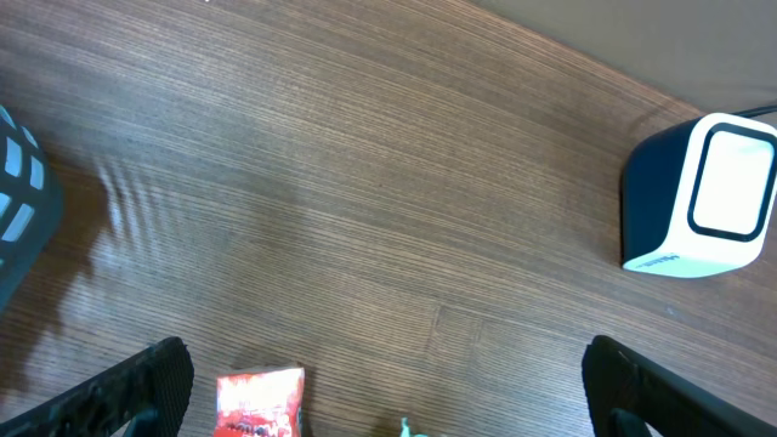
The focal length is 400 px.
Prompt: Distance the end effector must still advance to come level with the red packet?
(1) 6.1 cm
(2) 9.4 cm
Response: (2)

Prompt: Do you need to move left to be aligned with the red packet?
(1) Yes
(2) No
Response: (1)

